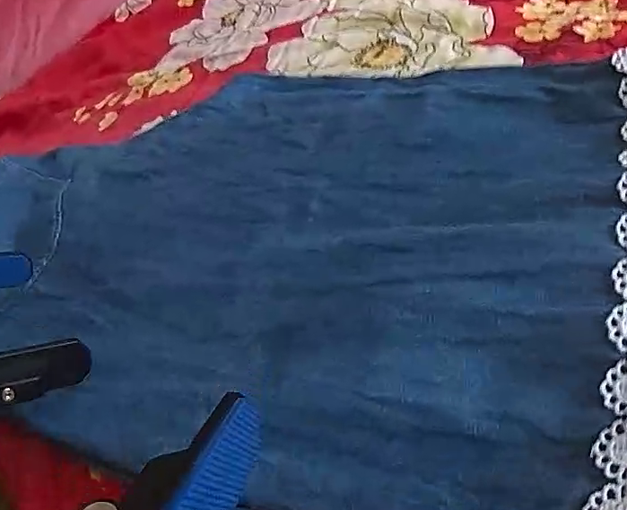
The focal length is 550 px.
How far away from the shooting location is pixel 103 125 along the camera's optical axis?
429mm

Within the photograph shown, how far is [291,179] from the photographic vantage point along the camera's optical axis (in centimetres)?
25.3

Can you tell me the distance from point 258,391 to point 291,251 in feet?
0.206

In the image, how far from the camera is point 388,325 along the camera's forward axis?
0.180 m

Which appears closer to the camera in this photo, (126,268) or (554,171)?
(554,171)

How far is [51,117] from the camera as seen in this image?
514 mm

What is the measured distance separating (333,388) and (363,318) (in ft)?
0.089

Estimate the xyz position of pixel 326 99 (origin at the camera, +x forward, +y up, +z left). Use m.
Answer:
(0.287, 0.082, -0.005)

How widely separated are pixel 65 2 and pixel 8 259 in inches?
22.52

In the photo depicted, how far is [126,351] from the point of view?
0.229 metres

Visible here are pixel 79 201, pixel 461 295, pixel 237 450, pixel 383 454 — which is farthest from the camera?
pixel 79 201

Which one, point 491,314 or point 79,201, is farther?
point 79,201

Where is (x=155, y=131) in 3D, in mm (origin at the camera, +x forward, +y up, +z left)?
(325, 74, 99)

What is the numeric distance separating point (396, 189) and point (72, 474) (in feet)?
0.617

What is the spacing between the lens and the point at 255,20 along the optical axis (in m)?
0.442

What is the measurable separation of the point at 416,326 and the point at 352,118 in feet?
0.415

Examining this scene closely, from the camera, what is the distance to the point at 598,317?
0.490 feet

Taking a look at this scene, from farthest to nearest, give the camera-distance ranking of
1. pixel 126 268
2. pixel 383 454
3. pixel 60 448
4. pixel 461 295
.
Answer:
1. pixel 126 268
2. pixel 60 448
3. pixel 461 295
4. pixel 383 454

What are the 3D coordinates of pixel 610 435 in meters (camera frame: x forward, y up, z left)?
(0.128, -0.050, -0.079)

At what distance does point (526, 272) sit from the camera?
17.0cm

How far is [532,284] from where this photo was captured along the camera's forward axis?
6.56 inches

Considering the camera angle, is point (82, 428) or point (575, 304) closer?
point (575, 304)
